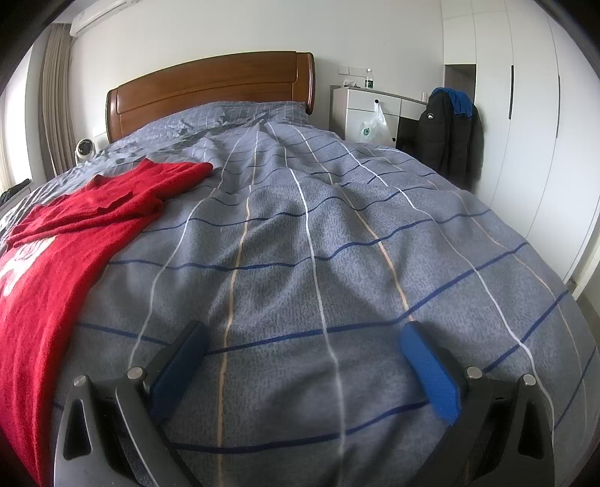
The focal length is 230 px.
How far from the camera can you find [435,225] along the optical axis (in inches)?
5.46

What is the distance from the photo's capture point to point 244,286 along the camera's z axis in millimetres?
110

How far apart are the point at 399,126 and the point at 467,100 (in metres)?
0.592

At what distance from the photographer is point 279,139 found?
0.384 meters

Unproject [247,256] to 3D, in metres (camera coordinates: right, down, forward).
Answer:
(-0.033, 0.000, 0.131)

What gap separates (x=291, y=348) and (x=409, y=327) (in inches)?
1.89

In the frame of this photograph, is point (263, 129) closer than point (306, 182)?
No

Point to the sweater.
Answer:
[68, 232]

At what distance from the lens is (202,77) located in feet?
3.750

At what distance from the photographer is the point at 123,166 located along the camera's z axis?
1.103 feet

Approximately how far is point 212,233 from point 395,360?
0.131 metres

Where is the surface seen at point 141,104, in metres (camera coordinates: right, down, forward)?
(-1.233, -1.153, 1.116)

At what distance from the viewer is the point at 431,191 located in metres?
0.177

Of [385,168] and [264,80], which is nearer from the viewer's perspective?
[385,168]

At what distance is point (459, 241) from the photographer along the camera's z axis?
127mm

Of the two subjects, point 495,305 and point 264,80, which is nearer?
point 495,305

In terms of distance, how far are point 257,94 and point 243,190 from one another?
153.9 centimetres

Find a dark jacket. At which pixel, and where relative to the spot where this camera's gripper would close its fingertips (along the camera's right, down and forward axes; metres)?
(450,139), offset (0.988, -0.833, 1.050)

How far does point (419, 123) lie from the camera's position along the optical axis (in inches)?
48.73

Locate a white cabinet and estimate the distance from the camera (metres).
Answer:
[371, 112], 1.223 metres
